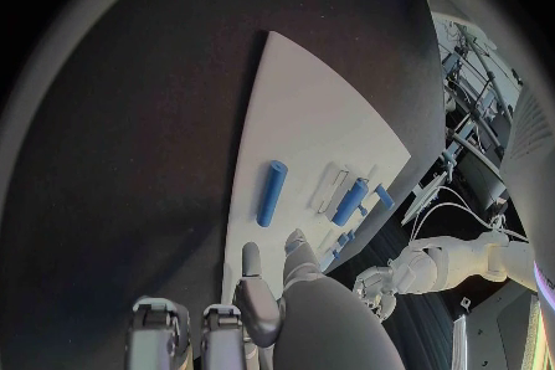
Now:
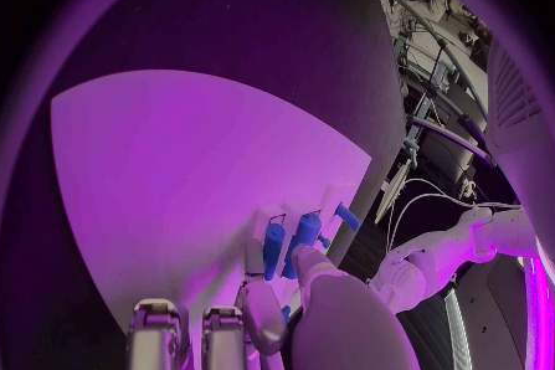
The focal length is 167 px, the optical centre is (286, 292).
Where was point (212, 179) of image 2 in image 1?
[320, 128]
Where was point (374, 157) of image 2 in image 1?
[412, 156]
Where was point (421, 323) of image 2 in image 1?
[426, 332]
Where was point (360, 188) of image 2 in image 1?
[396, 179]
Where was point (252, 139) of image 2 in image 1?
[344, 115]
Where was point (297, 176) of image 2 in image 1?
[359, 149]
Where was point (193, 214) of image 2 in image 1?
[303, 143]
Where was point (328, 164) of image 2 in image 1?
[379, 149]
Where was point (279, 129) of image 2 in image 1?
[359, 114]
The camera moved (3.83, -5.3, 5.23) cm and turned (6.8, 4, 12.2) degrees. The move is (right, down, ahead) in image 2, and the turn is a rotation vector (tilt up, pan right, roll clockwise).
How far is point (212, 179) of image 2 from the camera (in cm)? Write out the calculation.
In image 1: (320, 128)
Lens distortion: too large to triangulate
Depth: about 8.0 cm
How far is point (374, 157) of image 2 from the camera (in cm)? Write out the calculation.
In image 1: (412, 156)
Lens distortion: too large to triangulate
Depth: about 28.2 cm
